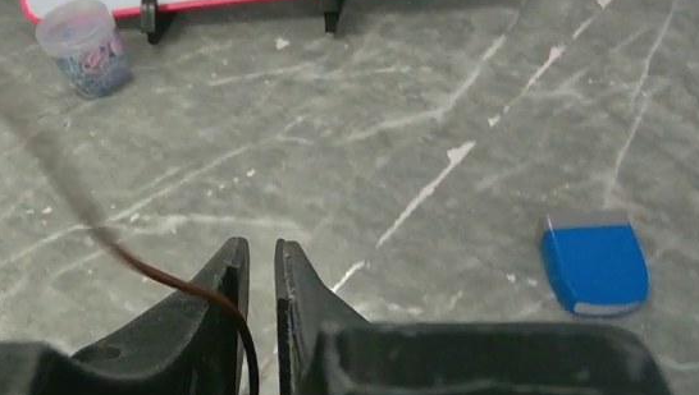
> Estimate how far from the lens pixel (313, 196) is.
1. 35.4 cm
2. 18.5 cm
1
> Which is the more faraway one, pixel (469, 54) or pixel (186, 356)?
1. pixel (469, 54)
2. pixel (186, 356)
1
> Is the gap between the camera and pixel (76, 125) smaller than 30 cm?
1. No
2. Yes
1
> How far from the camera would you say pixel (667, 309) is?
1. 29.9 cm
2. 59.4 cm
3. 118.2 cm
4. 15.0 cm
1
